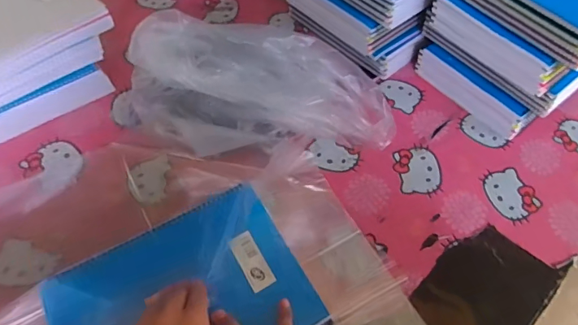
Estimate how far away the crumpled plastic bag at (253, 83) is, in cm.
65.6
